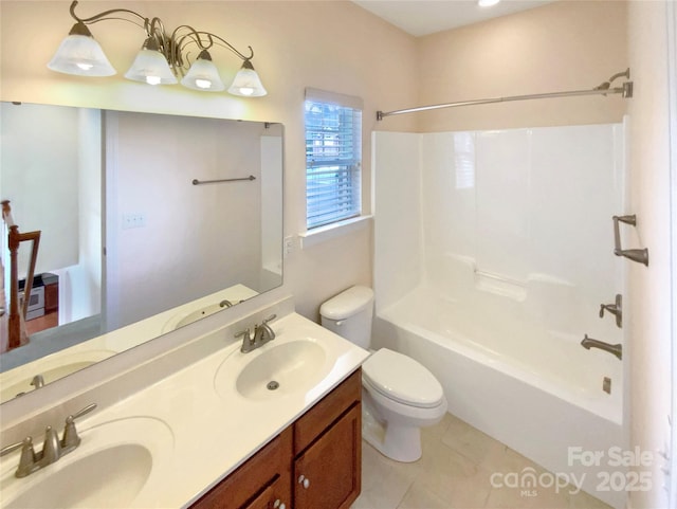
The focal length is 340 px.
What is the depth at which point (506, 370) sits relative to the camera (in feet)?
6.31

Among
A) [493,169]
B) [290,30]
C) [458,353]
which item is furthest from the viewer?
[493,169]

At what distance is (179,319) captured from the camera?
1.38 meters

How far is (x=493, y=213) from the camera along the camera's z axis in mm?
2559

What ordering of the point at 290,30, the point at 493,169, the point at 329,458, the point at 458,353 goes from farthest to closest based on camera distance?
the point at 493,169 → the point at 458,353 → the point at 290,30 → the point at 329,458

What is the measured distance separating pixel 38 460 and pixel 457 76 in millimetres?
3060

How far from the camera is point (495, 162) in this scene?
97.9 inches

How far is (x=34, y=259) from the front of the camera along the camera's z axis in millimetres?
1038

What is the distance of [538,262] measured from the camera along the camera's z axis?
7.86 feet

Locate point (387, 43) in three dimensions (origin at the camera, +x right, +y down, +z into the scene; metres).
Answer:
(0.34, -1.45, 2.37)

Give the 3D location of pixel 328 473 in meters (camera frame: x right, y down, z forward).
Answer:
(-0.04, 0.87, 1.37)

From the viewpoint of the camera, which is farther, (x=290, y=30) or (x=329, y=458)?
(x=290, y=30)

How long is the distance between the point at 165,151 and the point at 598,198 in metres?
2.40

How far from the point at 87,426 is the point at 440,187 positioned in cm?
259

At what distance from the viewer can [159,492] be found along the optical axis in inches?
34.0

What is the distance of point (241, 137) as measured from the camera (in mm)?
1544

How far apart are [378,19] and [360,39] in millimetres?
292

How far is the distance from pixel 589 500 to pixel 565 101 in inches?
89.6

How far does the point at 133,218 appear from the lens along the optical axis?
125 cm

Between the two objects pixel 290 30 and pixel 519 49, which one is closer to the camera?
pixel 290 30

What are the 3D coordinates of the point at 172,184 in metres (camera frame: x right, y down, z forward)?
(-0.65, -0.27, 1.35)

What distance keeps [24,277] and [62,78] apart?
0.61 m

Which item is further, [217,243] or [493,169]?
[493,169]
